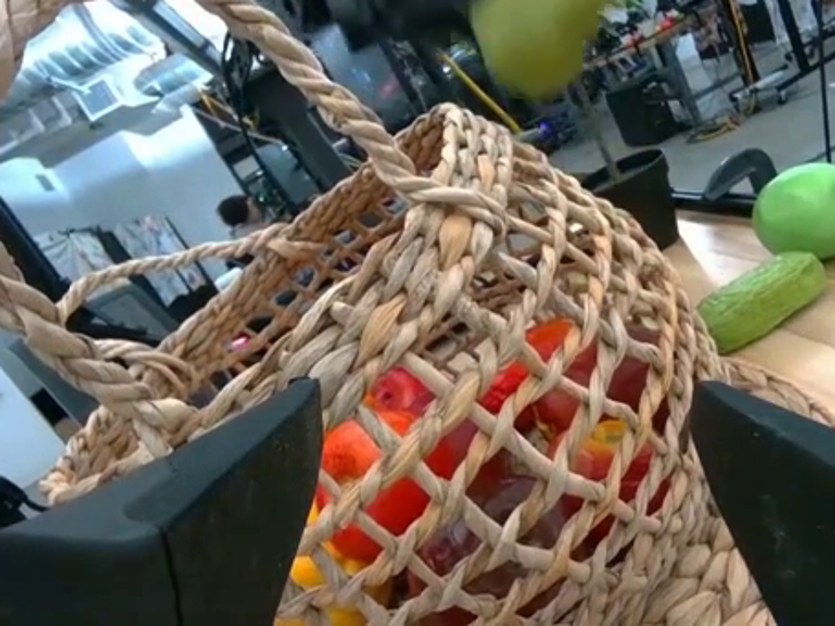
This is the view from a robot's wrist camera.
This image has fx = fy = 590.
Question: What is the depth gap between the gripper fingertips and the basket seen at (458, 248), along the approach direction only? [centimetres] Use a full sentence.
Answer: The gripper's remaining advance to be level with the basket seen at (458, 248) is 8.7 cm.

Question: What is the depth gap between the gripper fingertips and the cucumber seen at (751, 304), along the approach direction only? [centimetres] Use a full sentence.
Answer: The gripper's remaining advance to be level with the cucumber seen at (751, 304) is 31.2 cm.

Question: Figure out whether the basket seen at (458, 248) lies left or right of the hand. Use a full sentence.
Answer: With respect to the fingers, the basket seen at (458, 248) is located on the left.

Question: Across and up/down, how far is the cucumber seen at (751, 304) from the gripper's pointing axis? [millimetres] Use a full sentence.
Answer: To line the gripper up with the cucumber seen at (751, 304) in its own frame, it should move 205 mm to the right and 101 mm down.

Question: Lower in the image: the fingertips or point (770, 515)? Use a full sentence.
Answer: In the image, point (770, 515) appears lower than the fingertips.

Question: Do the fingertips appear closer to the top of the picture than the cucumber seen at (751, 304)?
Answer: No.

